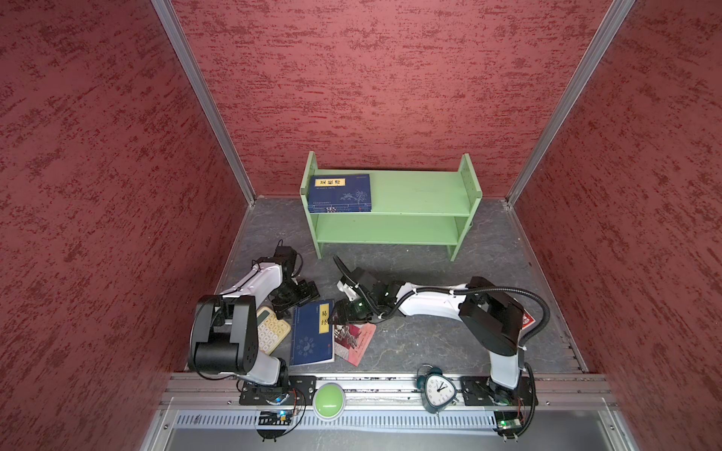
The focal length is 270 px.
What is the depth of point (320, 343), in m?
0.82
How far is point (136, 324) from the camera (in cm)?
65.4
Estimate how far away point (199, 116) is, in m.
0.90
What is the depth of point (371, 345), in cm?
83.6
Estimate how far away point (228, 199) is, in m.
1.09
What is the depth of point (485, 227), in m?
1.14
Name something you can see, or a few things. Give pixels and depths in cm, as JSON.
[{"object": "green wooden two-tier shelf", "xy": [437, 206], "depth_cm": 81.3}]
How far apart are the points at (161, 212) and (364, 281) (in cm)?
57.5
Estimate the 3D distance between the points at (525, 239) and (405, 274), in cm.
56.9
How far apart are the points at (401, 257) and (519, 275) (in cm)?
43.3
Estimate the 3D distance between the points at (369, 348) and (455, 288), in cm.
42.6
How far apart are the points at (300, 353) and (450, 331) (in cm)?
46.8
